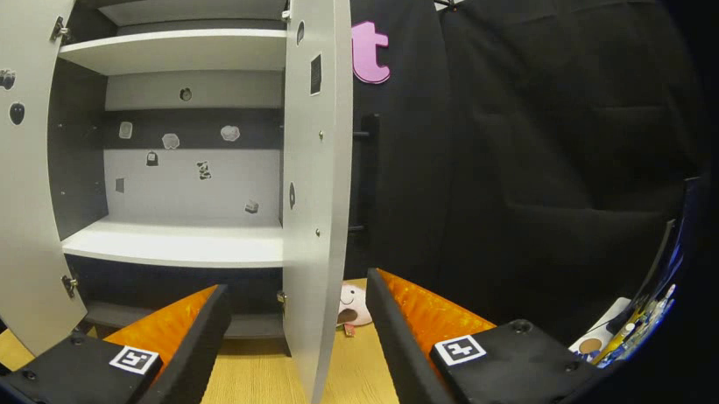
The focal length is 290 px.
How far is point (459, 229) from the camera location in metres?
1.142

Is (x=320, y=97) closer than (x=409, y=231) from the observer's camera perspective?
Yes

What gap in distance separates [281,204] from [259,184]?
87 millimetres

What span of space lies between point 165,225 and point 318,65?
22.90 inches

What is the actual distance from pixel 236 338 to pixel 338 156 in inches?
26.69

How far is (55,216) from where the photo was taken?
29.8 centimetres

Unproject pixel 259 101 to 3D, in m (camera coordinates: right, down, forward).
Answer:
(-0.250, -0.294, 0.641)

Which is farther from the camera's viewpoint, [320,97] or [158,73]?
[158,73]

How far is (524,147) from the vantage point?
0.896m

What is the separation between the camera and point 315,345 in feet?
0.941

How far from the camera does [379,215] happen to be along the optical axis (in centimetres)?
103.1

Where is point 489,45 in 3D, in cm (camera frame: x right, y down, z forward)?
(57.7, -66.6, 87.7)

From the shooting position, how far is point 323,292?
25.4 centimetres

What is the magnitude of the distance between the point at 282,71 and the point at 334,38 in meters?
0.538

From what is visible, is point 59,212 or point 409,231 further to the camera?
point 409,231

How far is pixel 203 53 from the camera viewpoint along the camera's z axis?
41.8 centimetres

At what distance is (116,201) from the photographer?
0.531 metres

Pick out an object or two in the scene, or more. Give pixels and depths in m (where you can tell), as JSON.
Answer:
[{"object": "small soft toy", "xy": [351, 303], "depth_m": 0.726}, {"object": "shoe cabinet", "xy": [186, 243], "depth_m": 0.493}, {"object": "wooden floor", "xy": [256, 396]}]
